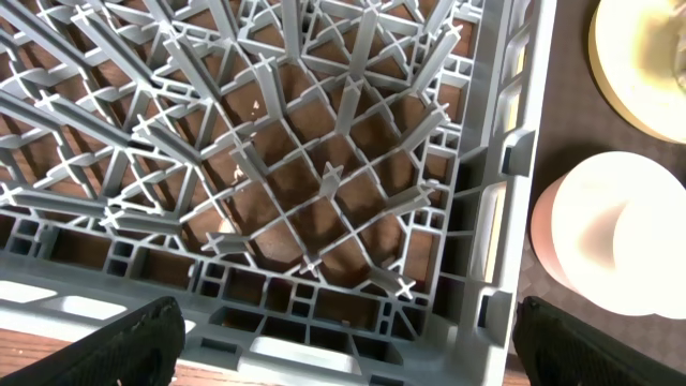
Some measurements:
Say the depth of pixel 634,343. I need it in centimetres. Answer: It's 29.0 centimetres away.
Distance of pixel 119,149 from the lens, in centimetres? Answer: Close to 26.1 centimetres.
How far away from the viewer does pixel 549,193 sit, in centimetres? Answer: Roughly 26.6 centimetres from the viewpoint.
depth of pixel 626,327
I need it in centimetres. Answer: I'd estimate 29.1 centimetres.
